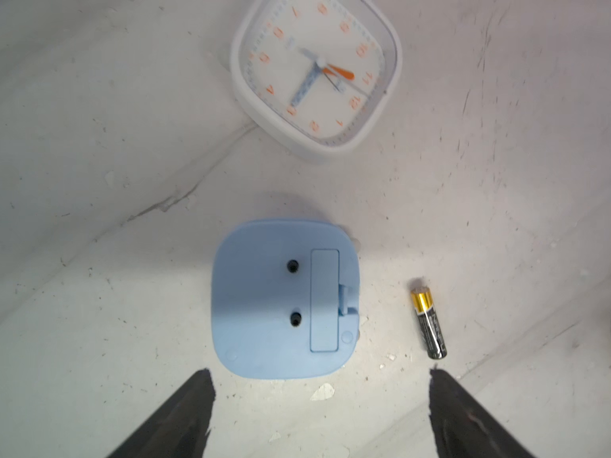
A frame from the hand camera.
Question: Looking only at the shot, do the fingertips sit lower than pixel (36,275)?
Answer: Yes.

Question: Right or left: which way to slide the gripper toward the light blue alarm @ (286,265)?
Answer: Going by the photo, left.

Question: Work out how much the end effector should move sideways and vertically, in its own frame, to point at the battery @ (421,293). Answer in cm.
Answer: Aligning the claw with the battery @ (421,293) in gripper coordinates takes 7.2 cm to the right and 3.7 cm down.

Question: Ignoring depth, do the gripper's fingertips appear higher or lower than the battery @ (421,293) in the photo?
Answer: The gripper's fingertips are lower in the photo.

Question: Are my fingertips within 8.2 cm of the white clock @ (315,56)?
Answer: No.

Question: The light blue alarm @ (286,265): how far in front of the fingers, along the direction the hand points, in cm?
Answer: Around 7.2 cm forward.

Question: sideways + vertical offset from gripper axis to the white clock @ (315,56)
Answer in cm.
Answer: Move 0.5 cm to the left and 10.5 cm up.

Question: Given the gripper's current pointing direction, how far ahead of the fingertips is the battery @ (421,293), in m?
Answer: Close to 0.095 m.

